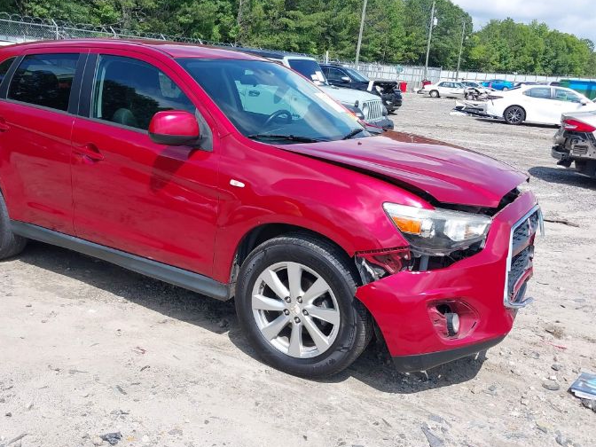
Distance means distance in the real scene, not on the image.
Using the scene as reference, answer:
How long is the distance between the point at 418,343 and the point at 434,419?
1.46 ft

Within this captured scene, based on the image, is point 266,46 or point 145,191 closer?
point 145,191

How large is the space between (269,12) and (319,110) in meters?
63.8

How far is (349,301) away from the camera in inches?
134

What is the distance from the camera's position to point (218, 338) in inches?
166

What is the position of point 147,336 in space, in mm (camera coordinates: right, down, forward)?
(-991, 745, 4147)

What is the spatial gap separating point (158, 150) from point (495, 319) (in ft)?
7.43

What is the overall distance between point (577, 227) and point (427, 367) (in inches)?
214

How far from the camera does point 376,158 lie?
147 inches

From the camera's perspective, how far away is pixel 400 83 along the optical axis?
4973 centimetres

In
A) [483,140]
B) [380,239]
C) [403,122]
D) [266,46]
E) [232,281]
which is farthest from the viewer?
[266,46]

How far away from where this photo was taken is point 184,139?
12.5ft

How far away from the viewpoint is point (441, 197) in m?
3.38

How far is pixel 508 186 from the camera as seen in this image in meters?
3.75

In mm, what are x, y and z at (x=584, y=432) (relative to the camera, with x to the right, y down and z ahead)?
(1516, 1108, 3431)

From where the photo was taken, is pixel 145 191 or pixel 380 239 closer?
pixel 380 239

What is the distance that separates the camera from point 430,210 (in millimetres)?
3327

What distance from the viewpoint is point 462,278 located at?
11.0 ft

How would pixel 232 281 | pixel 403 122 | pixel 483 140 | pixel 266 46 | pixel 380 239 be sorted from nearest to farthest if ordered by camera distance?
pixel 380 239, pixel 232 281, pixel 483 140, pixel 403 122, pixel 266 46

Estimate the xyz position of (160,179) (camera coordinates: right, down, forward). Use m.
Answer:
(-0.87, -0.28, 4.01)

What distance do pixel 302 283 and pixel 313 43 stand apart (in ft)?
231

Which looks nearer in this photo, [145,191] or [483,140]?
[145,191]

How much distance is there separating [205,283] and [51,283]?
5.55 feet
